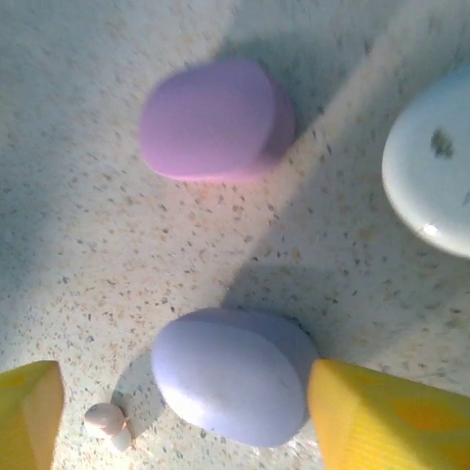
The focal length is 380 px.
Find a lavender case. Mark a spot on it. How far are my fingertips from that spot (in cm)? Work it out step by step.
Where the fingertips would meet: pixel (186, 381), depth: about 9.3 cm
Lavender case: pixel (233, 376), depth: about 12.0 cm
Ahead = object depth - fingertip depth = 12.0 - 9.3 = 2.7 cm
Right of the fingertips: about 1.5 cm
Down from the fingertips: about 0.8 cm
Distance = sqrt(ahead^2 + right^2 + down^2) = sqrt(2.7^2 + 1.5^2 + 0.8^2) = 3.2 cm
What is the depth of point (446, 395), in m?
0.070
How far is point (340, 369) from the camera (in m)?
0.083
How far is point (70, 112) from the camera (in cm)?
22.2
